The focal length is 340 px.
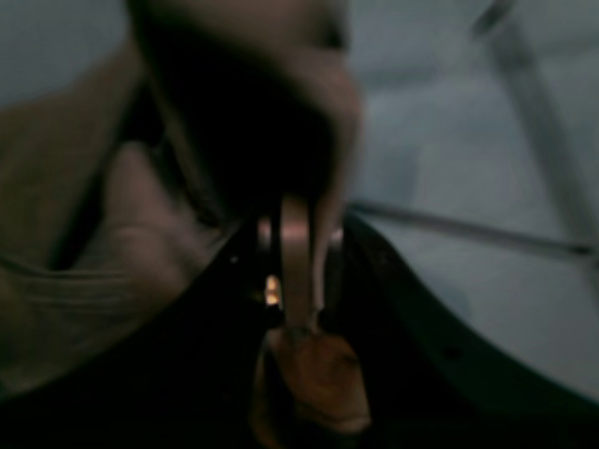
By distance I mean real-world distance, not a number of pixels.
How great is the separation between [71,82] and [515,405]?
0.150 meters

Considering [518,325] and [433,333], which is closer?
[433,333]

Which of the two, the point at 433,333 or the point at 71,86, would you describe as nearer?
the point at 433,333

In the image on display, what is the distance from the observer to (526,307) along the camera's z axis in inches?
4.98

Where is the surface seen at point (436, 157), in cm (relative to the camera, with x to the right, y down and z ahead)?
(4.8, -2.3, 11.7)

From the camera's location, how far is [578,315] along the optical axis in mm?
125

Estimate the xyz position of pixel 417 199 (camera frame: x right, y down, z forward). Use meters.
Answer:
(0.043, -0.009, 0.122)

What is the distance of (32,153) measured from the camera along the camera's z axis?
12.0cm

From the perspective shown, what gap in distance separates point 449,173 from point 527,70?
3.9 cm

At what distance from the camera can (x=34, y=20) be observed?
12.4 centimetres

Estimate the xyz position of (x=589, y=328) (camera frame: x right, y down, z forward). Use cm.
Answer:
(11.0, 3.9, 12.5)

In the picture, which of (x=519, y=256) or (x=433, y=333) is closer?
(x=433, y=333)

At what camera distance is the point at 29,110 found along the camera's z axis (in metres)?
0.120

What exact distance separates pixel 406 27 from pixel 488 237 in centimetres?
7.7

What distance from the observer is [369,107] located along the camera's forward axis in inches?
4.57

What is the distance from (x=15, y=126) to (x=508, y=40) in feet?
0.542

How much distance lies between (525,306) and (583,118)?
0.069 meters

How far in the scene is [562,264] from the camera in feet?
0.396

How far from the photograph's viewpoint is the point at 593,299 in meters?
0.122

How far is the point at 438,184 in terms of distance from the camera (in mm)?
120

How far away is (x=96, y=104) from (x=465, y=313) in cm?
15.2
